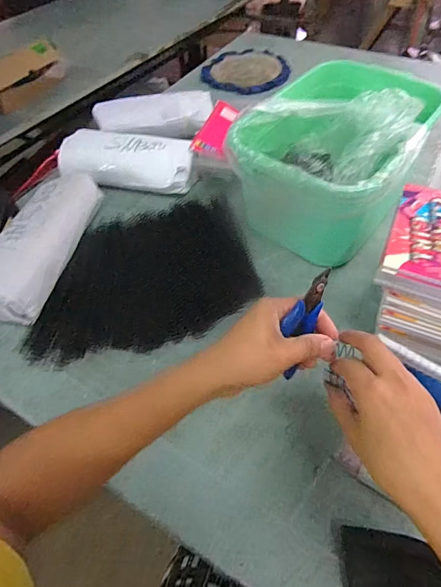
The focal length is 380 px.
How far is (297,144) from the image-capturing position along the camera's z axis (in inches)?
26.47

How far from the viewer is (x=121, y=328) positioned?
592mm

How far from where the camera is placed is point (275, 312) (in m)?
0.33

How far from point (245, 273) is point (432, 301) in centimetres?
28.1

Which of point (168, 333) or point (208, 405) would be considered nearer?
point (208, 405)

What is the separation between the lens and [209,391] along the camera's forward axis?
327 mm

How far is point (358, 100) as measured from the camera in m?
0.57

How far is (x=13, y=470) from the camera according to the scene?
30.7 cm

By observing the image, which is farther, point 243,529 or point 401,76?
point 401,76

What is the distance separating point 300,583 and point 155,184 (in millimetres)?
619

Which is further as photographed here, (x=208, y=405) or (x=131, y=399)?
(x=208, y=405)

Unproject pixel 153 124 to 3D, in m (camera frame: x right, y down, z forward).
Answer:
(-0.150, -0.379, 0.805)

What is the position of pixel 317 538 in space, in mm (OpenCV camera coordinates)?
(104, 255, 438)

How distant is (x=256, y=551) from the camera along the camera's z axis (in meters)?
0.44

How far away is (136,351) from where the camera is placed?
1.881 ft

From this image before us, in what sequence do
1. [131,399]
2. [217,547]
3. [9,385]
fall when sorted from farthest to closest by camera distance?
[9,385] → [217,547] → [131,399]

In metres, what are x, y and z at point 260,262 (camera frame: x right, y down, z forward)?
(0.068, -0.055, 0.633)

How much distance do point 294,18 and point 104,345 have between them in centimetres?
246.1

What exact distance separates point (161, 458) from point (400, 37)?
2390 mm

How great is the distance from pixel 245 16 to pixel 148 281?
2.27 meters

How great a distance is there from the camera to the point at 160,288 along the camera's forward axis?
0.60 metres

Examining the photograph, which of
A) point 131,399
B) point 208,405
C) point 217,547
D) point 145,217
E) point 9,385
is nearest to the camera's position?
point 131,399

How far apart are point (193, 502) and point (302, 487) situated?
12.4cm
